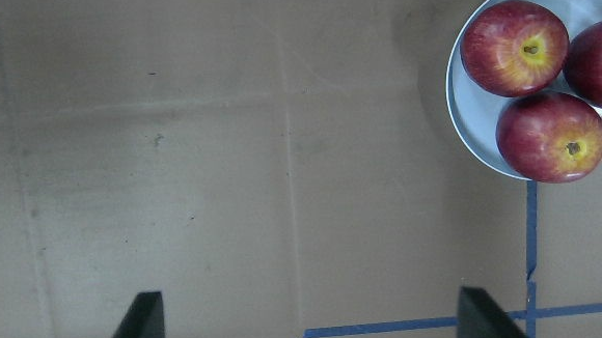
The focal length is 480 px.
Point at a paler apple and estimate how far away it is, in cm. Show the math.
Location: (515, 44)
Edges: (498, 94), (529, 2)
Span in pixels = sqrt((529 - 498)^2 + (94 - 2)^2) = 97 px
Real span: about 7.5 cm
Distance = focal length * real span / span in pixels = 480 * 7.5 / 97 = 37.1 cm
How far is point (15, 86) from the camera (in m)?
0.439
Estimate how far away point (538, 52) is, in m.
0.371
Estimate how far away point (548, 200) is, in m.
0.462
